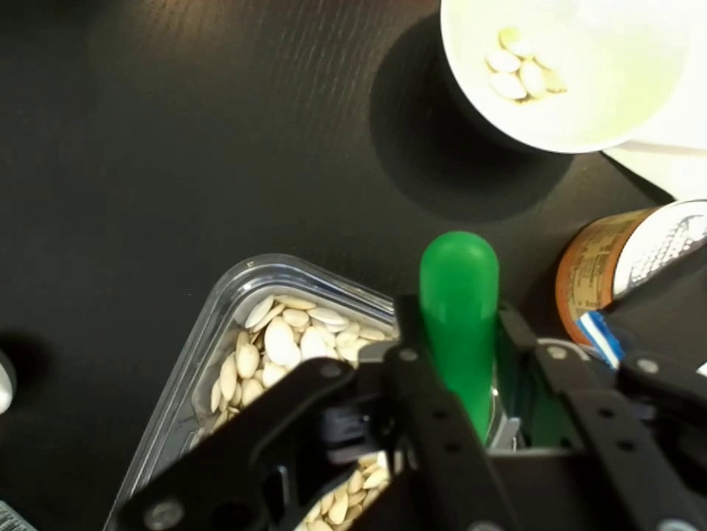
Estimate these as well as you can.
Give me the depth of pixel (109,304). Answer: It's about 28.4 cm away.
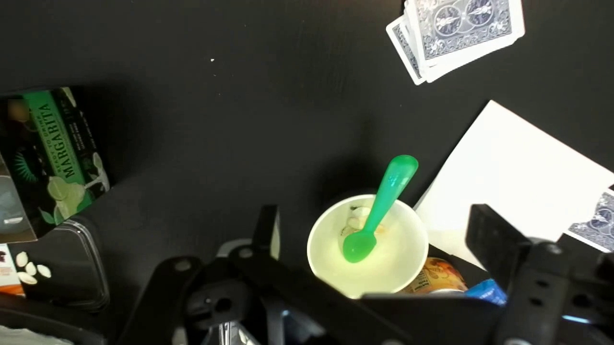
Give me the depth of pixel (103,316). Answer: It's about 41.7 cm away.
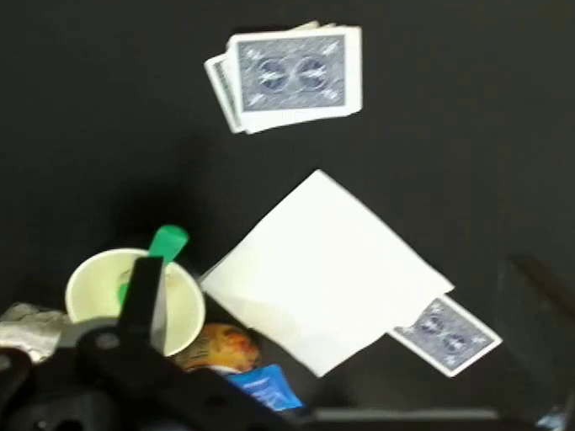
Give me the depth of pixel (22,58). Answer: It's about 46.1 cm away.
